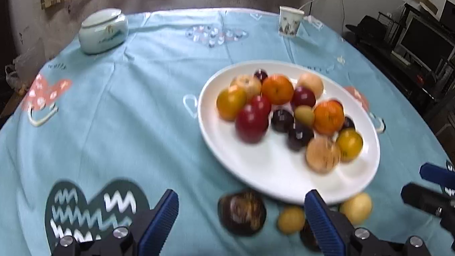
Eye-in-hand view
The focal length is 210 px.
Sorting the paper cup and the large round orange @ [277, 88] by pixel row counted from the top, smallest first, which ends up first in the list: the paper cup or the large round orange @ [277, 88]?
The paper cup
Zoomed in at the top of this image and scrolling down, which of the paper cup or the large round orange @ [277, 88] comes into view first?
The paper cup
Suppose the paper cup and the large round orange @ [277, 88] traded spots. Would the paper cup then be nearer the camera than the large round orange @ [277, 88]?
Yes
